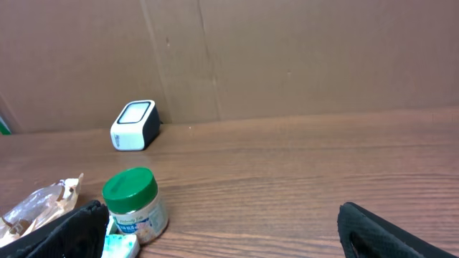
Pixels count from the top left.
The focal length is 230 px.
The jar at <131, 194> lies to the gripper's left.
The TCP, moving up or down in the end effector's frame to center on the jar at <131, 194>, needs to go 11.9 cm down.
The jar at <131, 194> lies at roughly 28.0 cm from the camera.
